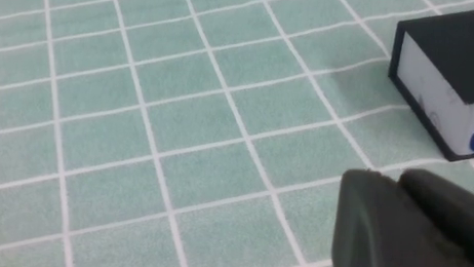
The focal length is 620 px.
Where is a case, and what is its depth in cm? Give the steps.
Position in the image: (440, 78)
Opposite edges: (435, 15), (435, 141)
Size in the image = 141 - 15 = 126 px
Actual size ~ 6.3 cm
Depth = focal length * actual size / size in the image = 620 * 6.3 / 126 = 31.0 cm
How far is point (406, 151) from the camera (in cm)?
29.8
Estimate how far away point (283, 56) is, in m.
0.364
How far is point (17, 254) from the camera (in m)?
0.277
